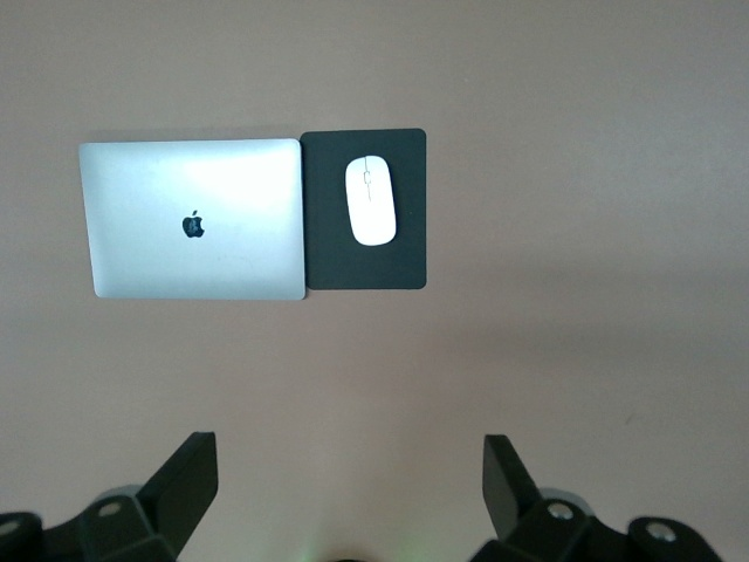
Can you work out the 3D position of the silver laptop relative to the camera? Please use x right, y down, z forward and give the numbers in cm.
-24.9, -9.0, 60.9
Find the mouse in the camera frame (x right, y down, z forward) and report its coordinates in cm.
-1.3, -14.3, 57.3
